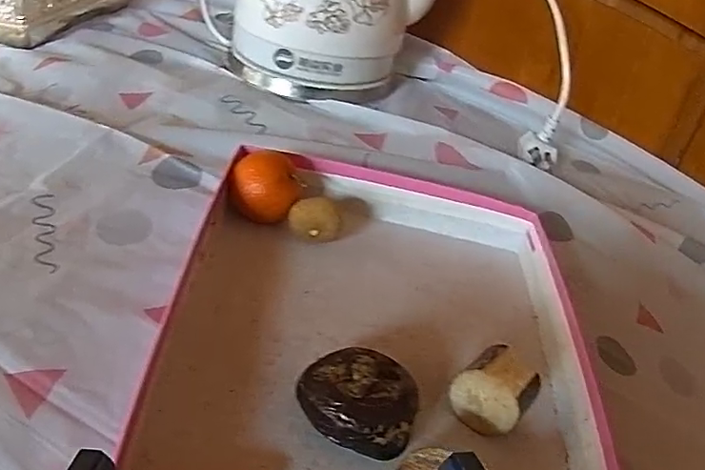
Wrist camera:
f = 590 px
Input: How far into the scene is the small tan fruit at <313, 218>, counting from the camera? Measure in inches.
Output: 11.7
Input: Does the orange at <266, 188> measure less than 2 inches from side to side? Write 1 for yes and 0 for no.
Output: 1
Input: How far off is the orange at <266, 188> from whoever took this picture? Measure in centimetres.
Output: 29.8
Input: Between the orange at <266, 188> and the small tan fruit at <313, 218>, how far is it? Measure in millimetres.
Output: 29
